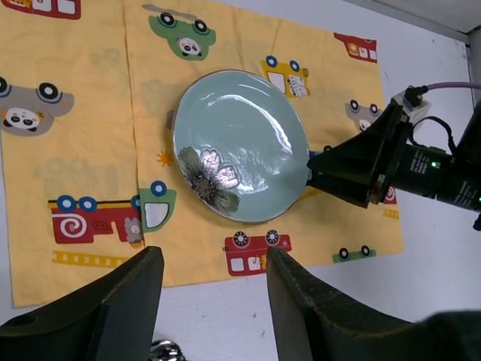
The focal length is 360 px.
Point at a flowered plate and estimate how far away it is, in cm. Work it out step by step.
Location: (239, 132)
Edge pixels: (240, 71), (240, 221)
Size in pixels = 221 - 71 = 150 px
Actual size ≈ 19.3 cm
Depth = focal length × actual size / size in pixels = 360 × 19.3 / 150 = 46.3 cm
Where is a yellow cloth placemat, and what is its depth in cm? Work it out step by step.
Location: (65, 91)
Edge pixels: (2, 149), (132, 139)
Size in pixels = √((132 - 2)² + (149 - 139)²) = 130 px
Actual size ≈ 12.8 cm
Depth = focal length × actual size / size in pixels = 360 × 12.8 / 130 = 35.4 cm
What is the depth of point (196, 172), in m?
0.42
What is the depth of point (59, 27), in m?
0.38
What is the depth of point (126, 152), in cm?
39.8
